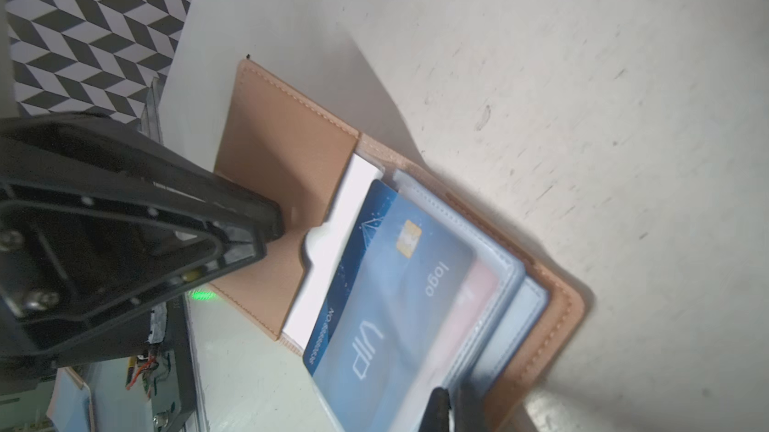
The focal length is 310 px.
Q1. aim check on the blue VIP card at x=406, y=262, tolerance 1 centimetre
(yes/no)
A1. no

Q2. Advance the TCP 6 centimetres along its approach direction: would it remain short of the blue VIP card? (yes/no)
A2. no

